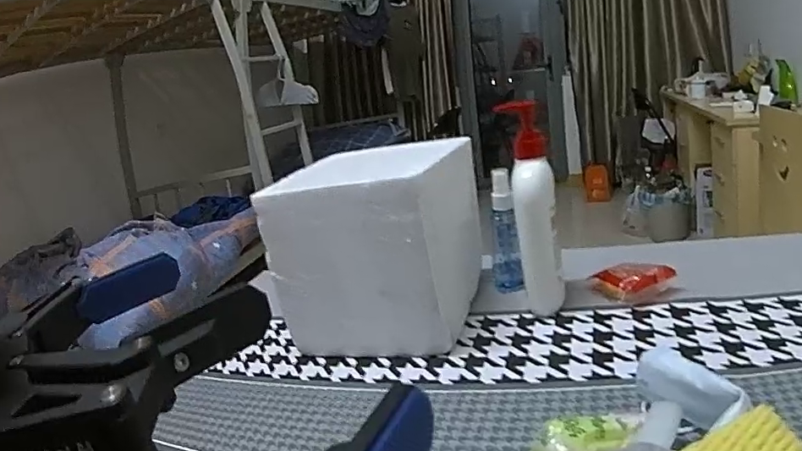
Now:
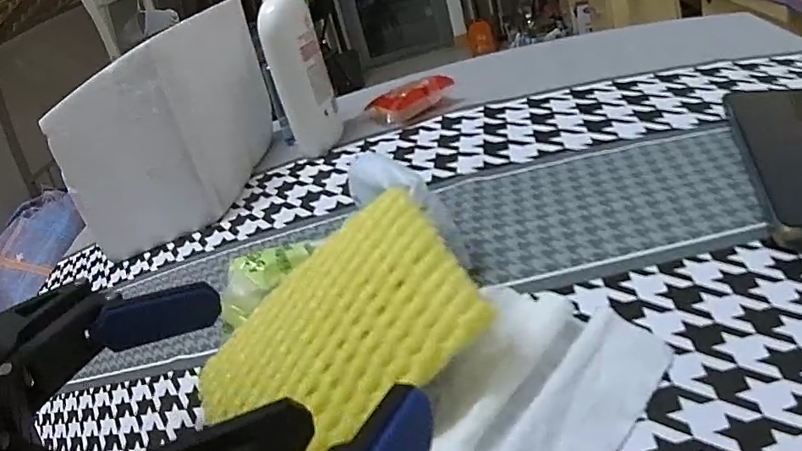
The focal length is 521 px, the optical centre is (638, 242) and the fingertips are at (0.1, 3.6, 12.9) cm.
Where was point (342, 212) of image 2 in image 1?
[604, 383]
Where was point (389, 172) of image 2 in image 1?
[699, 373]
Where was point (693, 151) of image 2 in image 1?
out of view
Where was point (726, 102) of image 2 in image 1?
out of view
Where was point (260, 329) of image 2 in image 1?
out of view
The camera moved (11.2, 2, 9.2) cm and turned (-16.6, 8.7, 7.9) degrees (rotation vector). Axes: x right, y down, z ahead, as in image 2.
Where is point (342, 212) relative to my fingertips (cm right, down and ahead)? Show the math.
Same point in image 1: (604, 383)
Lens distortion: too large to triangulate
Depth ≈ 29.4 cm
Right of the camera ≈ -19.0 cm
Down from the camera ≈ -1.9 cm
From the fingertips = (right, down, depth) - fingertips = (-19.0, -1.9, 29.4) - (0.1, 3.6, 12.9) = (-19.1, -5.5, 16.5) cm
Between the fingers? no
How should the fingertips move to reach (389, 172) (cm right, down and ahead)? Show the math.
Same point in image 1: (699, 373)
Lens distortion: too large to triangulate
Depth ≈ 22.4 cm
Right of the camera ≈ -11.8 cm
Down from the camera ≈ -3.3 cm
From the fingertips = (right, down, depth) - fingertips = (-11.8, -3.3, 22.4) - (0.1, 3.6, 12.9) = (-11.9, -6.9, 9.5) cm
Between the fingers? no
